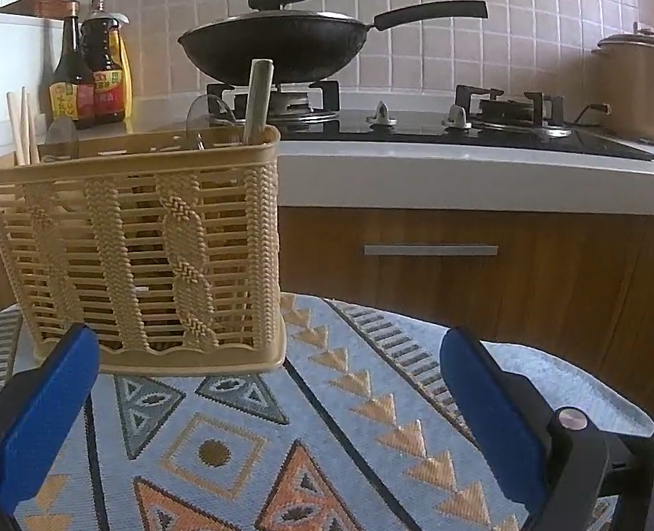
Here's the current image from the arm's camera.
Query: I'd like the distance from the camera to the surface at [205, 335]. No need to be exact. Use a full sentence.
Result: Seen from the camera, the surface at [205, 335] lies at a depth of 25 centimetres.
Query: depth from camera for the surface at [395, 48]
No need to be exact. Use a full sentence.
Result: The surface at [395, 48] appears at a camera distance of 85 centimetres.
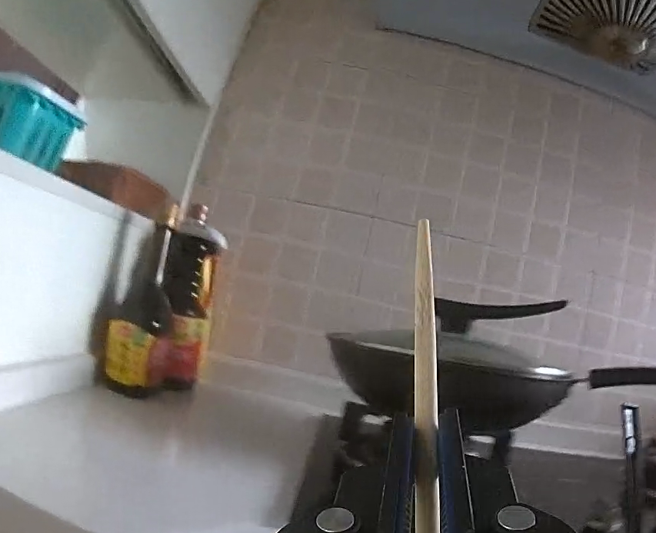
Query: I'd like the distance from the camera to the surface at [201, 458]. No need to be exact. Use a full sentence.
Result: Seen from the camera, the surface at [201, 458] lies at a depth of 45 centimetres.
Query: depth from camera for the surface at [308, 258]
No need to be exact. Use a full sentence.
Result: The surface at [308, 258] appears at a camera distance of 86 centimetres.
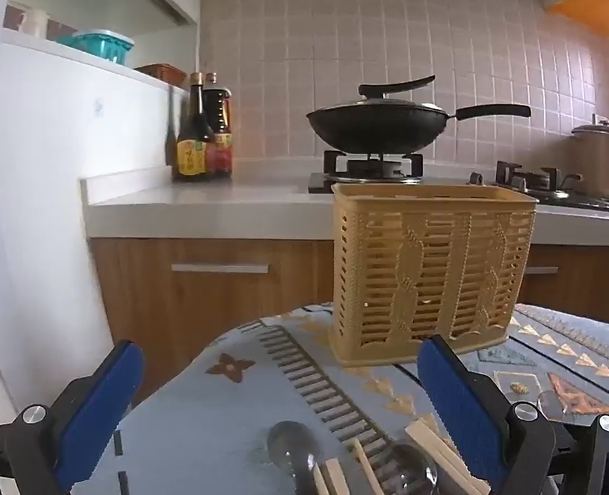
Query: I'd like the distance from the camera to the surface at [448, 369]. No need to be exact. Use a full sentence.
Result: Seen from the camera, the surface at [448, 369] lies at a depth of 9 centimetres.
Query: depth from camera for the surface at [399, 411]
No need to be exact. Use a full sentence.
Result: The surface at [399, 411] appears at a camera distance of 23 centimetres.
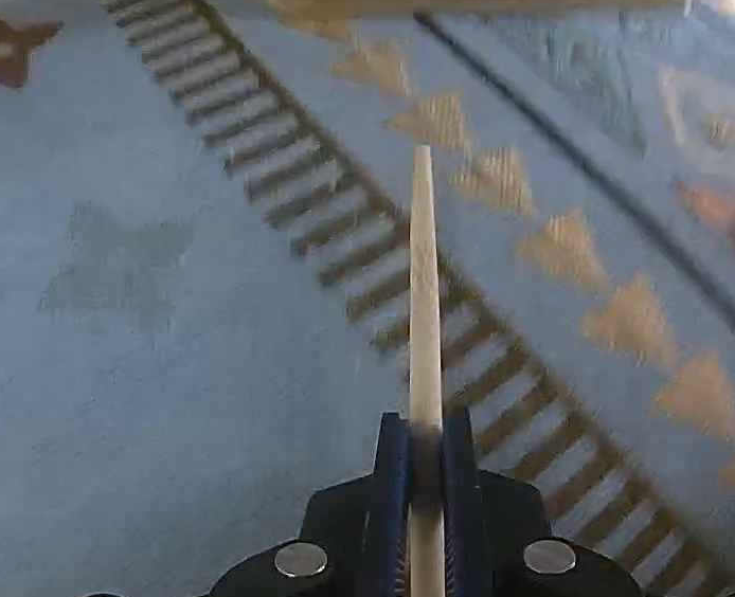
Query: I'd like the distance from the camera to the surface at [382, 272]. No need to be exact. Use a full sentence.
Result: Seen from the camera, the surface at [382, 272] lies at a depth of 16 centimetres.
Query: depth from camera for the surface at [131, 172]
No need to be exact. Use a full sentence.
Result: The surface at [131, 172] appears at a camera distance of 16 centimetres.
